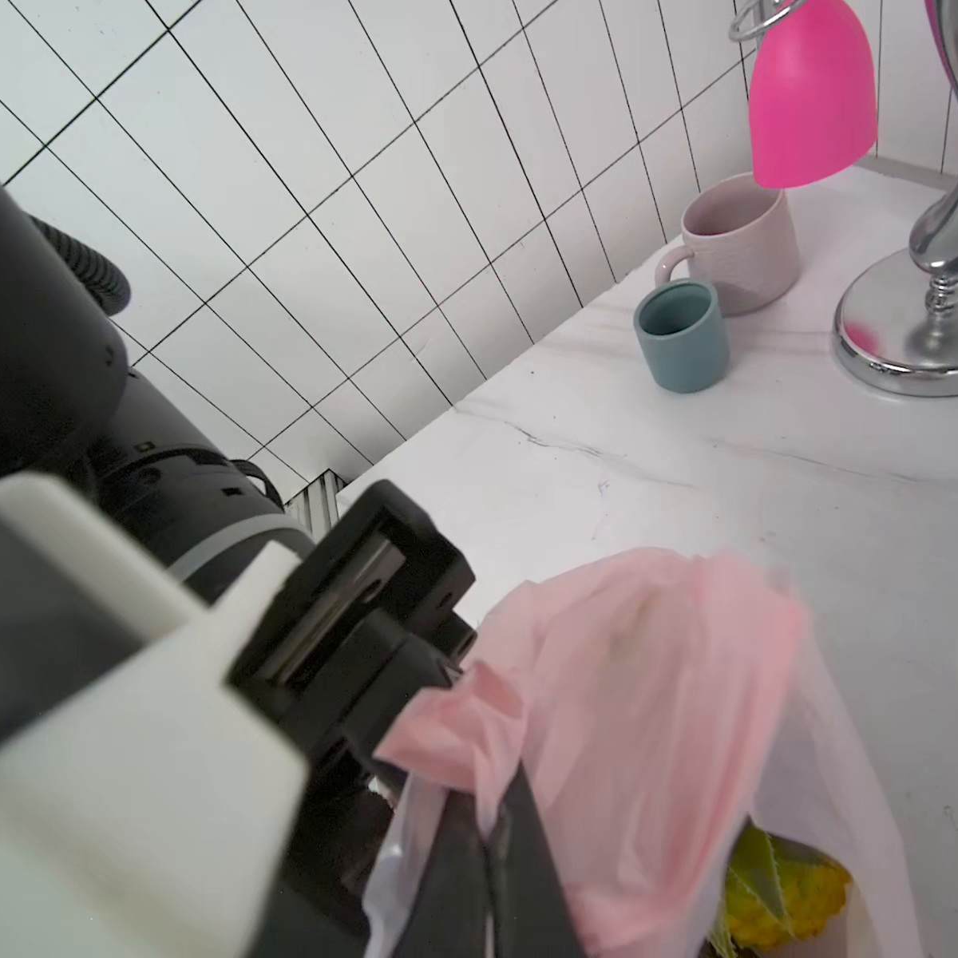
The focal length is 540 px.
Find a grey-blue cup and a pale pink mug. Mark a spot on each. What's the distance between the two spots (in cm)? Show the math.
Grey-blue cup: pixel (696, 330), depth ≈ 46.4 cm
Pale pink mug: pixel (739, 251), depth ≈ 49.2 cm
Difference in the image plane ≈ 9.1 cm
Depth difference = 49.2 - 46.4 = 2.8 cm
Distance = sqrt(difference in the image plane^2 + depth difference^2) = sqrt(9.1^2 + 2.8^2) = 9.5 cm
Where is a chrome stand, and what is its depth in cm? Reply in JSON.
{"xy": [957, 317], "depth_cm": 40.7}
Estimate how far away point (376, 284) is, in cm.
61.9
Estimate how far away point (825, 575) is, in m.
0.373
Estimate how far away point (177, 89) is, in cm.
46.3
